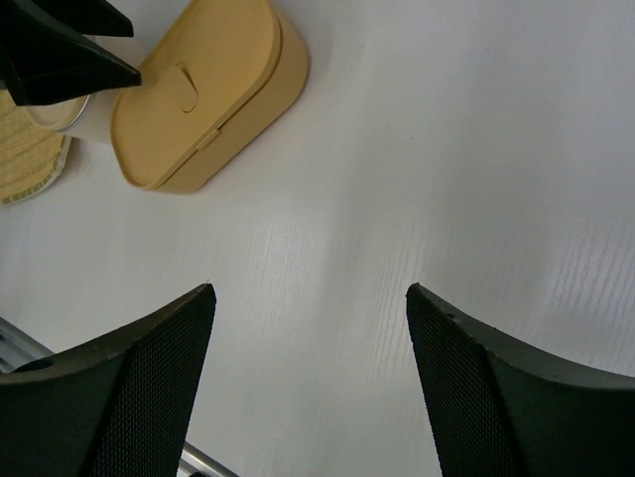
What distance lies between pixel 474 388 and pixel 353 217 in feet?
0.68

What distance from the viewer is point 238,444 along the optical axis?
1.092 feet

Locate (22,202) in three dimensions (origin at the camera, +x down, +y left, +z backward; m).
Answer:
(-0.054, 0.401, -0.522)

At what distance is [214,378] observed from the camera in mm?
347

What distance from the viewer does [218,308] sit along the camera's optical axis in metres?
0.35

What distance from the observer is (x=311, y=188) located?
12.01 inches

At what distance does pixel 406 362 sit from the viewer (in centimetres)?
26.5

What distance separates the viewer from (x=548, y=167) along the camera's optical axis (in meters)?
0.23

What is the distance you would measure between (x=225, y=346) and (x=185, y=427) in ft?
0.76

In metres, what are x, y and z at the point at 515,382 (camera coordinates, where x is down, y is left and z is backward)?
(0.026, -0.036, -0.070)

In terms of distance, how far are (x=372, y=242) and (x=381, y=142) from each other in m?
0.07

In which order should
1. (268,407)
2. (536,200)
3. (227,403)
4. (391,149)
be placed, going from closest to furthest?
1. (536,200)
2. (391,149)
3. (268,407)
4. (227,403)

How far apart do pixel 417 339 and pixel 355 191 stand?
0.17m

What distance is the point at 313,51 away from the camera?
307mm

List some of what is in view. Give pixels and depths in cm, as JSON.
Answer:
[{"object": "lunch box", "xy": [209, 94], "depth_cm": 29.3}]

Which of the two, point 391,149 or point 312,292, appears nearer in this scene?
point 391,149

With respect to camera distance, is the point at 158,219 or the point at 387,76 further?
the point at 158,219

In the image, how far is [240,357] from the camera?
1.097 feet
